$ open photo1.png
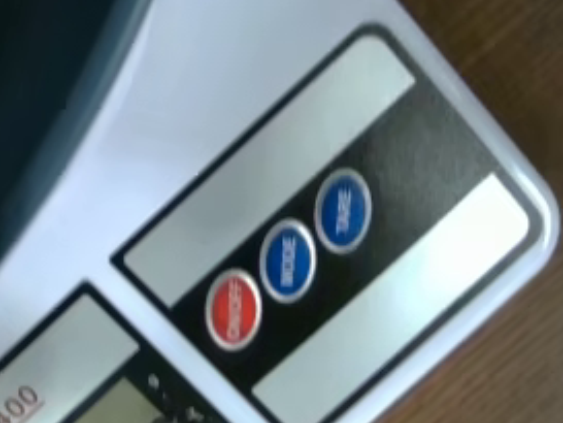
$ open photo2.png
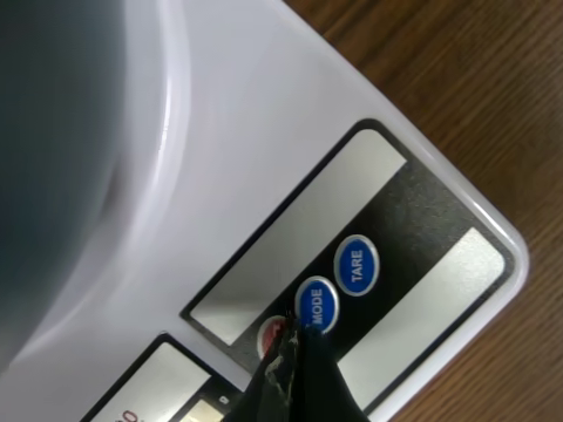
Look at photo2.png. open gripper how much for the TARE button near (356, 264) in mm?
Somewhere near 11 millimetres.
